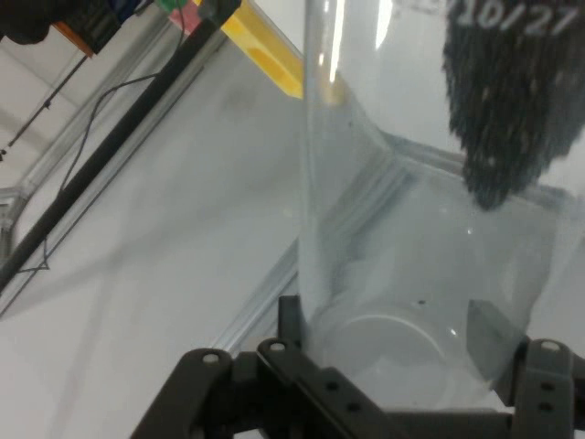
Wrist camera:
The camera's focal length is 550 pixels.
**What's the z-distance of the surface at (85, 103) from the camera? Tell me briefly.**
4.70 meters, roughly.

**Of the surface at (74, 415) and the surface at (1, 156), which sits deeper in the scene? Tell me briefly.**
It would be the surface at (1, 156).

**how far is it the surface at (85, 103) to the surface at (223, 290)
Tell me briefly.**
~4.01 meters

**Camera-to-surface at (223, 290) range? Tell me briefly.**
Around 1.20 meters.

